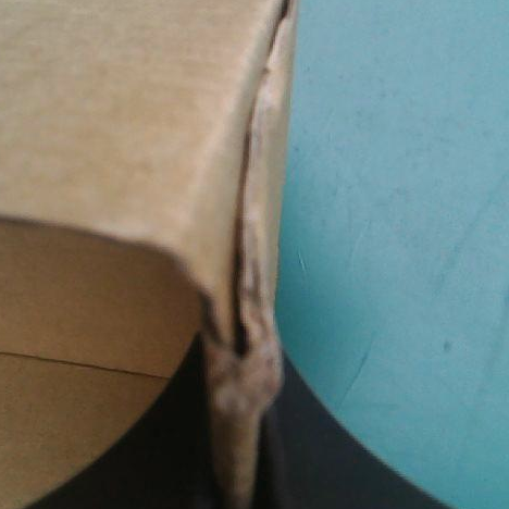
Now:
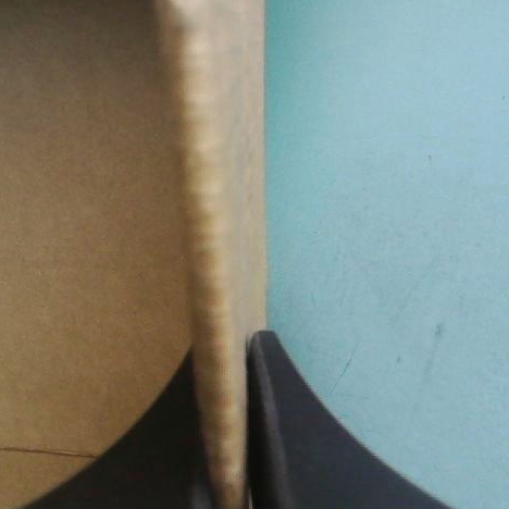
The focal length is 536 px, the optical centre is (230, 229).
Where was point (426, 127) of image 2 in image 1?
out of view
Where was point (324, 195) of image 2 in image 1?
[305, 75]
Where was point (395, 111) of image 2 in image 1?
out of view
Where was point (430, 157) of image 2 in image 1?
out of view
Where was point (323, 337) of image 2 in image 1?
[320, 331]
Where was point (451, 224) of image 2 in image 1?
out of view
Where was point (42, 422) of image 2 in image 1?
out of view
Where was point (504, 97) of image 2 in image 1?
out of view
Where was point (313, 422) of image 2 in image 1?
on the gripper
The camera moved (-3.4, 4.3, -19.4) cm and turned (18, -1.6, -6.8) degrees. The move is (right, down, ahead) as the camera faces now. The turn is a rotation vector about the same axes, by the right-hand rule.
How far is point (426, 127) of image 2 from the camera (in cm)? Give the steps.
Same point in image 1: out of view, so can't triangulate
Depth ≈ 47.3 cm
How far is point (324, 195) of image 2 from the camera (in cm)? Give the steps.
Same point in image 1: (305, 75)
Lens distortion: small
Corrected for the turn = (305, 75) rotated by (-18, 1.6, 6.8) degrees = (325, 257)
Shift in y = 257 − 195 = 62 px
Pixels from centre = 257 − 229 = 28 px
Depth = (focal length × move down − pixels from centre × move ahead) / shift = (536 × 4.3 − 28 × (-19.4)) / 62 = (2304.8 − (-543.2)) / 62 = 2848 / 62 = 45.9 cm
